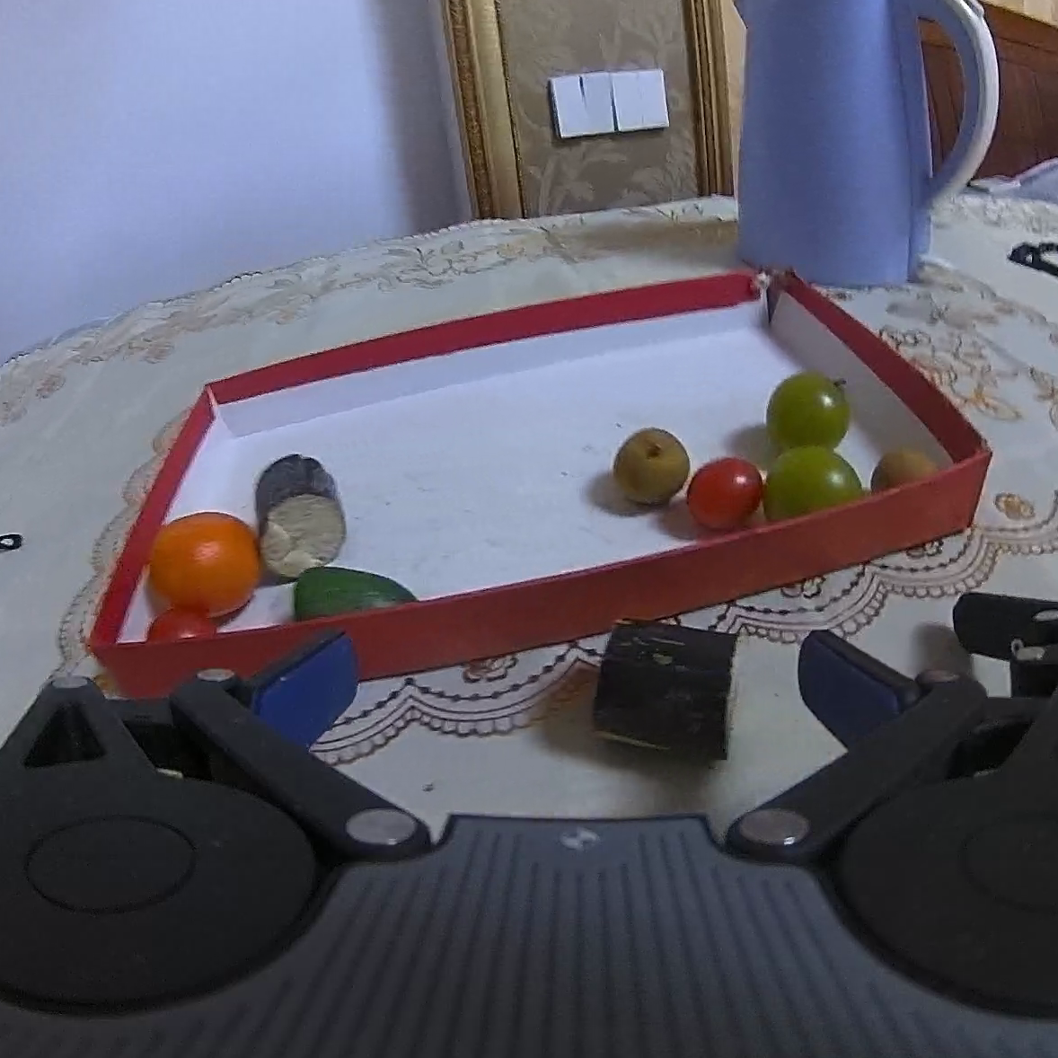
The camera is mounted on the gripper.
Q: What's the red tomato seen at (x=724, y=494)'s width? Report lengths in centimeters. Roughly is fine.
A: approx. 3 cm
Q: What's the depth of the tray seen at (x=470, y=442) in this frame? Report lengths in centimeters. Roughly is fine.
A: approx. 30 cm
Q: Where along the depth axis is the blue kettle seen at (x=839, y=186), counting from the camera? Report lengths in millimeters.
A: approx. 395 mm
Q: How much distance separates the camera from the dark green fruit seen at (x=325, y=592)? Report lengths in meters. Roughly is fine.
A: approx. 0.19 m
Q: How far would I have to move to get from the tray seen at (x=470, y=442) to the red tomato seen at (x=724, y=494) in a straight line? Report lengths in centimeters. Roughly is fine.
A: approx. 12 cm
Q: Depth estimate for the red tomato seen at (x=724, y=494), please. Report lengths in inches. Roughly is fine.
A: approx. 9 in
